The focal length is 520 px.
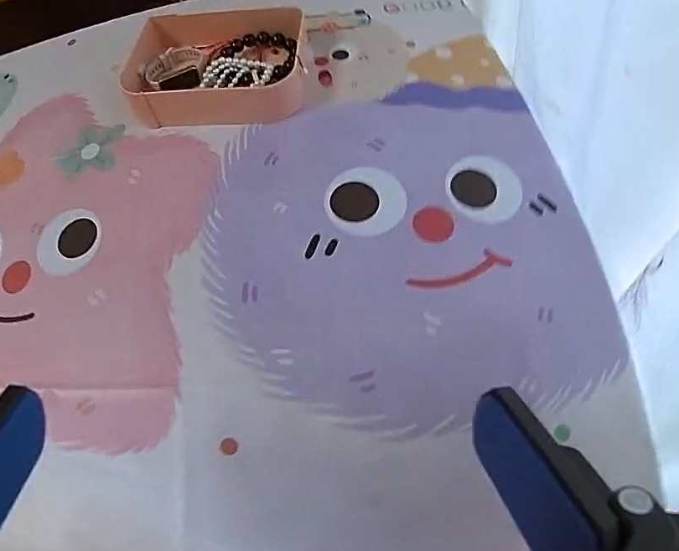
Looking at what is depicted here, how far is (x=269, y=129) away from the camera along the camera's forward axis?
45.7cm

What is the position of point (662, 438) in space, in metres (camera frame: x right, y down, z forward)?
(0.241, 0.121, 0.309)

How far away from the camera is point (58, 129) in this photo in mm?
480

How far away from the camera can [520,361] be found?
35.1cm

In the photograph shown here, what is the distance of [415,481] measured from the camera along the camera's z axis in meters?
0.319

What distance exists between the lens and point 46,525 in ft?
0.996

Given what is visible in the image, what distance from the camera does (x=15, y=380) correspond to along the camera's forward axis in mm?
355

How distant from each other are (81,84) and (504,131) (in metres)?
0.464

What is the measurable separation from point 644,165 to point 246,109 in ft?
1.105

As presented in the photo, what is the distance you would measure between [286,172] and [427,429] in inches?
9.50

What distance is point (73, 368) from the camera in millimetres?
360

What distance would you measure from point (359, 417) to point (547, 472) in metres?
0.262

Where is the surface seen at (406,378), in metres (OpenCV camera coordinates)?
(0.047, 0.071, 0.350)

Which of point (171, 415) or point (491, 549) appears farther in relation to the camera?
point (171, 415)

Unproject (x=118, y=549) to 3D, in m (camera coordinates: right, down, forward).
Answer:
(-0.146, 0.197, 0.299)

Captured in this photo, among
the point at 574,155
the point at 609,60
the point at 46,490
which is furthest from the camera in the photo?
the point at 574,155

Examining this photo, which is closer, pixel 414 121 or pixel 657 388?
pixel 657 388

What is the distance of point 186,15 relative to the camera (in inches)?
19.00

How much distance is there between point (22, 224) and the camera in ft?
1.395

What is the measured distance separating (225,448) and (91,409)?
10.9 cm

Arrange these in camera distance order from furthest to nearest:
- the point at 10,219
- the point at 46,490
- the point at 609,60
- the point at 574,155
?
the point at 10,219, the point at 574,155, the point at 46,490, the point at 609,60

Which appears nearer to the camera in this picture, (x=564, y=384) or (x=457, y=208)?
(x=564, y=384)

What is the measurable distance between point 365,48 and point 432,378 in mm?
347
